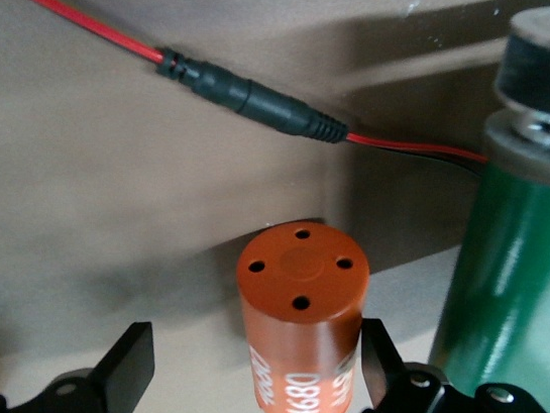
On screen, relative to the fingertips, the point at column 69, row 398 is lower.
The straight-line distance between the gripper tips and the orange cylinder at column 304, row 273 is 0.052 m.
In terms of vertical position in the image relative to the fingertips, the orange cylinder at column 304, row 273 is further up.
